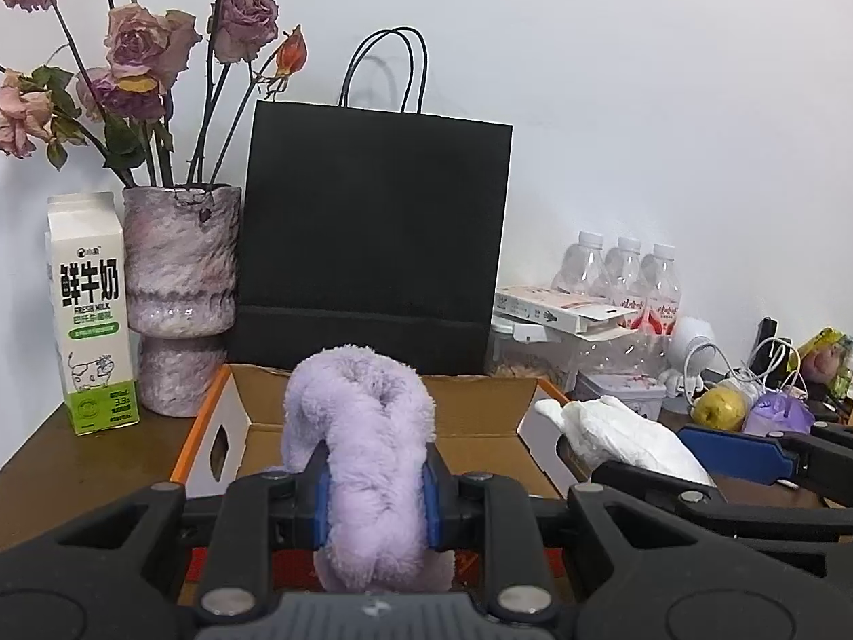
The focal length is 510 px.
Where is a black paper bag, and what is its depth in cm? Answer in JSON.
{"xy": [374, 243], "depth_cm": 48.1}
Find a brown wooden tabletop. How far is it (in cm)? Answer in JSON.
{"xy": [42, 461], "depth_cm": 38.5}
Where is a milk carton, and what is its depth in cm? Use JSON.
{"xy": [93, 322], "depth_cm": 42.5}
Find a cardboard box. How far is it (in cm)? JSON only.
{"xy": [483, 413], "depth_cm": 52.2}
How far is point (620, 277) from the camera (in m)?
0.621
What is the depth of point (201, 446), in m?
0.346
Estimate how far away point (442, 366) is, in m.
0.515
